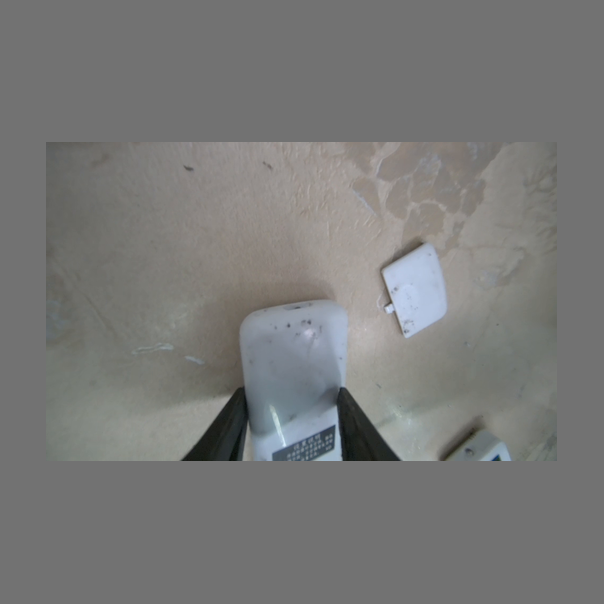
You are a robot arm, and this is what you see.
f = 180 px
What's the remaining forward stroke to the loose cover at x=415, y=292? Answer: approx. 3.4 cm
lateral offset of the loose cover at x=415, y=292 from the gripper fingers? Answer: right 7.5 cm
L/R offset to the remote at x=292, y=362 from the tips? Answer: right 0.1 cm
